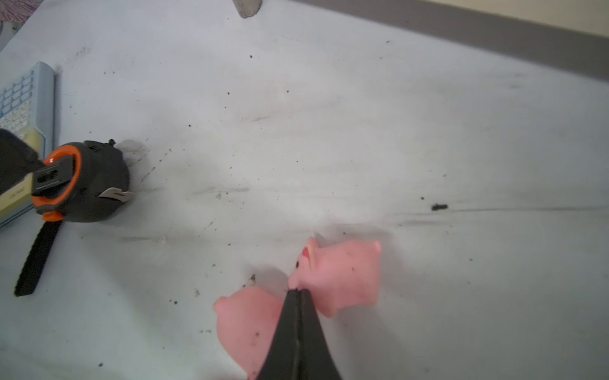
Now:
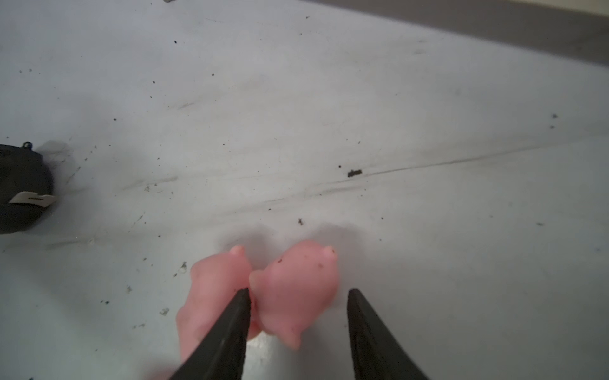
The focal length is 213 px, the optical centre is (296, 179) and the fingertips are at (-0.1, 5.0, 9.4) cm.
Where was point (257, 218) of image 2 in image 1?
[331, 240]
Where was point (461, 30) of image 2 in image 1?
[565, 67]
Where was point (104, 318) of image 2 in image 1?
[171, 318]
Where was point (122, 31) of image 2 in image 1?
[199, 41]
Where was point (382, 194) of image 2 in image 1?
[470, 233]
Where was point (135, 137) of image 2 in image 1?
[209, 145]
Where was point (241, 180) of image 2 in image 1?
[314, 199]
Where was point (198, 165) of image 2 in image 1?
[270, 179]
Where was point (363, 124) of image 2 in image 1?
[450, 157]
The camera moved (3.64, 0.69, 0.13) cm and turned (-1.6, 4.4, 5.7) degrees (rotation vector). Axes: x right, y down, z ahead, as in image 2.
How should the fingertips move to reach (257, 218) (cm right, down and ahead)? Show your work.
Same point in image 1: (331, 240)
Lens distortion: small
Corrected for the turn = (331, 240) rotated by (1.6, -4.4, -5.7) degrees = (320, 230)
Shift in x = 320 - 257 = 63 px
Pixels from centre = 320 - 296 = 24 px
Depth = (focal length × move right - pixels from centre × move ahead) / shift = (213 × 3.64 - 24 × 0.13) / 63 = (775.32 - 3.12) / 63 = 772.2 / 63 = 12.3 cm
Right of the camera ≈ -2.2 cm
Down from the camera ≈ 2.1 cm
From the fingertips = (right, down, depth) - fingertips = (-2.2, 2.1, 12.3) - (-0.1, 5.0, 9.4) = (-2.1, -2.9, 2.9) cm
If I closed now, would that point be between the fingertips? no
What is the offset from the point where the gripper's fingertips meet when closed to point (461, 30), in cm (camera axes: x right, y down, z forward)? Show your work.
Same point in image 1: (565, 67)
Lens distortion: small
Corrected for the turn = (565, 67) rotated by (1.6, -4.4, -5.7) degrees = (519, 46)
Shift in x = 519 - 461 = 58 px
Pixels from centre = 519 - 296 = 223 px
Depth = (focal length × move right - pixels from centre × move ahead) / shift = (213 × 3.64 - 223 × 0.13) / 58 = (775.32 - 28.99) / 58 = 746.33 / 58 = 12.9 cm
Right of the camera ≈ 10.0 cm
Down from the camera ≈ -8.5 cm
From the fingertips = (right, down, depth) - fingertips = (10.0, -8.5, 12.9) - (-0.1, 5.0, 9.4) = (10.1, -13.5, 3.5) cm
If I closed now, would that point be between the fingertips? no
